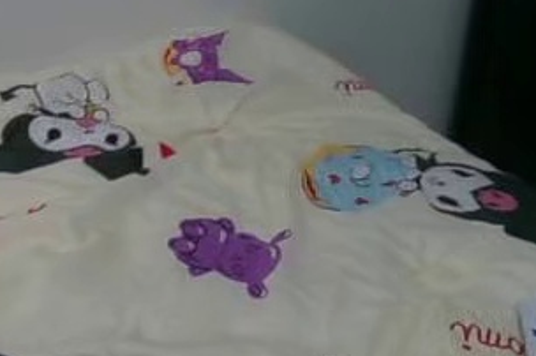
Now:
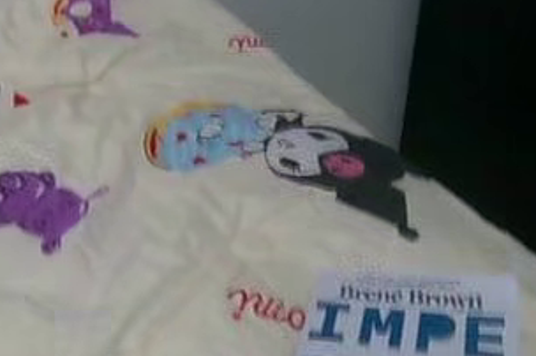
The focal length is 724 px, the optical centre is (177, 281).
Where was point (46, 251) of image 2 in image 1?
[255, 295]
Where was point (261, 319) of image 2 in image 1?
[488, 348]
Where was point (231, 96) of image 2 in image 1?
[362, 137]
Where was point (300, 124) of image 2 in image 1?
[436, 162]
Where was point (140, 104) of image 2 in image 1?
[281, 149]
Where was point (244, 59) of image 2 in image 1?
[356, 101]
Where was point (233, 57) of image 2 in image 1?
[345, 99]
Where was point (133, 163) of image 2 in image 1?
[301, 205]
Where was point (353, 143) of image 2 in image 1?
[493, 178]
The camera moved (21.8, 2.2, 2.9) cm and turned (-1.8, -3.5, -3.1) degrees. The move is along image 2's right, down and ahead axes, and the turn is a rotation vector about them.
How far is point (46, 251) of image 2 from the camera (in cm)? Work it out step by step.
Same point in image 1: (255, 295)
Lens distortion: small
Corrected for the turn = (255, 295) rotated by (1.8, 3.5, 3.1) degrees = (300, 278)
Disparity in x = 300 − 46 = 254 px
Pixels from centre = 300 − 177 = 123 px
Depth = (focal length × move right − pixels from centre × move ahead) / disparity = (724 × 21.8 − 123 × 2.9) / 254 = (15783.2 − 356.7) / 254 = 15426.5 / 254 = 60.7 cm
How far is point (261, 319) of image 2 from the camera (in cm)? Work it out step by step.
Same point in image 1: (488, 348)
Lens distortion: small
Corrected for the turn = (488, 348) rotated by (1.8, 3.5, 3.1) degrees = (537, 345)
Disparity in x = 537 − 261 = 276 px
Pixels from centre = 537 − 177 = 360 px
Depth = (focal length × move right − pixels from centre × move ahead) / disparity = (724 × 21.8 − 360 × 2.9) / 276 = (15783.2 − 1044) / 276 = 14739.2 / 276 = 53.4 cm
